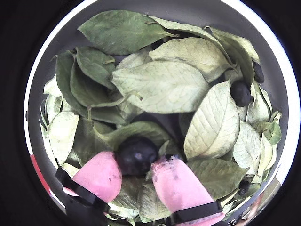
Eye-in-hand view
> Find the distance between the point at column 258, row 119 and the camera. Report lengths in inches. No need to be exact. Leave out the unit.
4
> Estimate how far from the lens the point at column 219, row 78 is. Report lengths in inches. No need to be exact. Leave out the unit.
4
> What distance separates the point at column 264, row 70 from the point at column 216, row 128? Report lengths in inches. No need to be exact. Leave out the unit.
2
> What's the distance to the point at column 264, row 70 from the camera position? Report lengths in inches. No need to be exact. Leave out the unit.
4
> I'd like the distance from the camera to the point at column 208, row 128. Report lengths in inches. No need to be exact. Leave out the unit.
4
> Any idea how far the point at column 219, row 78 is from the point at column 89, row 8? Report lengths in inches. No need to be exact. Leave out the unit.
4
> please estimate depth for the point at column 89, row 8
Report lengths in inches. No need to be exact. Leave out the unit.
4
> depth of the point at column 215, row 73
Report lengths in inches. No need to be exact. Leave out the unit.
4
